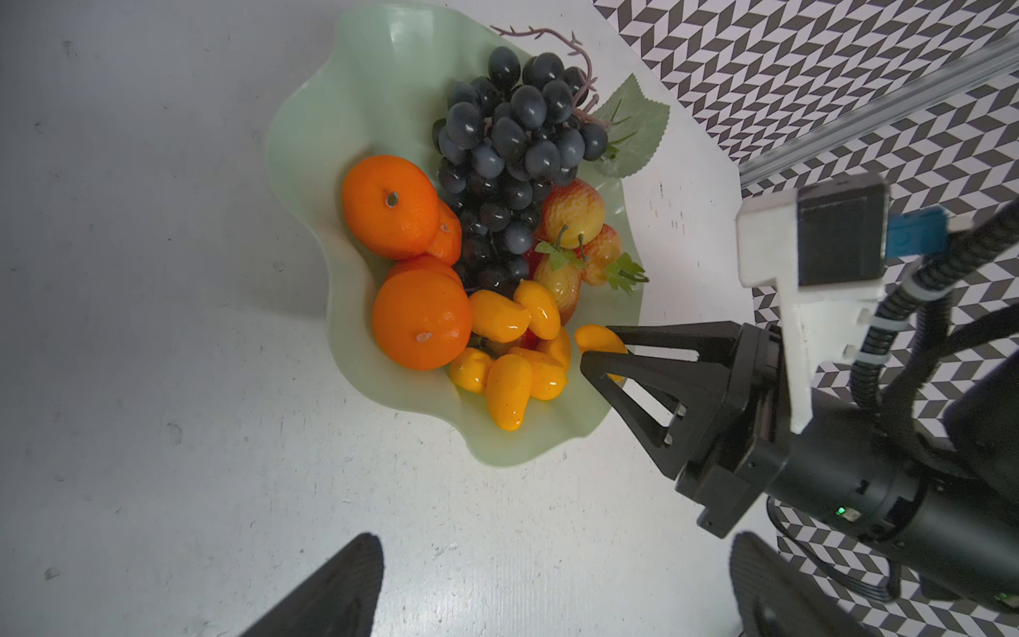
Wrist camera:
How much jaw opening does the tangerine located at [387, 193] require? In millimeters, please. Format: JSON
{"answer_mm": 40}
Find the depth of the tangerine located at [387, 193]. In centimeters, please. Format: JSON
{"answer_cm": 15.3}
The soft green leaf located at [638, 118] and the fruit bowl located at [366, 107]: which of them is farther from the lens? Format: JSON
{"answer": "soft green leaf"}
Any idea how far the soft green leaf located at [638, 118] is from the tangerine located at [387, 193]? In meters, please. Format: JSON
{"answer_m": 0.157}
